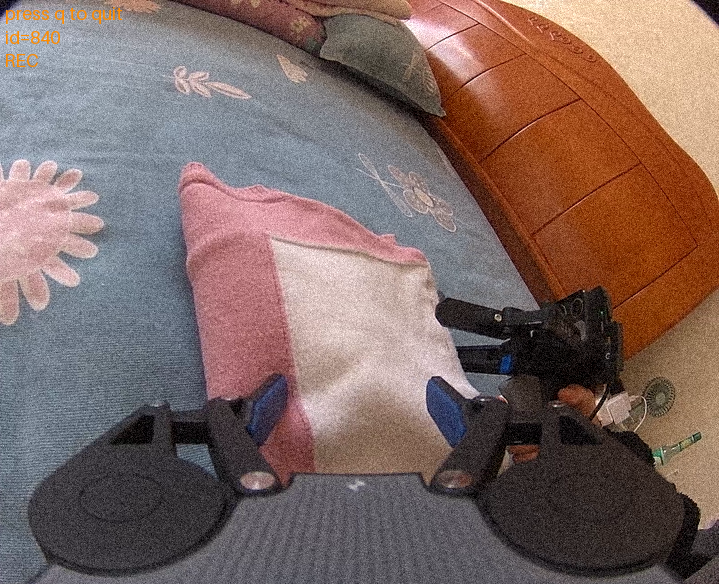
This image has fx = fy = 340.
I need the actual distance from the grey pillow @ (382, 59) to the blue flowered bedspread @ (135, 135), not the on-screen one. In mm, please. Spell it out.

Seven hundred ten millimetres.

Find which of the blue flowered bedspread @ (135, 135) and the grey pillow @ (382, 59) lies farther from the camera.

The grey pillow.

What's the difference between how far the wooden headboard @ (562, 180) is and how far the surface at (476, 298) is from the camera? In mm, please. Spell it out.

Two hundred ten millimetres.

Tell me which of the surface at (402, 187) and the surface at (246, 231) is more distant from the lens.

The surface at (402, 187).

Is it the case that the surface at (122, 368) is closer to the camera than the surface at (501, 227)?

Yep.

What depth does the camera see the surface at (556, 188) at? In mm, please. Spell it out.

Six hundred ninety millimetres.

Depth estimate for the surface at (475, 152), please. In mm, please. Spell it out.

Eight hundred twenty-four millimetres.

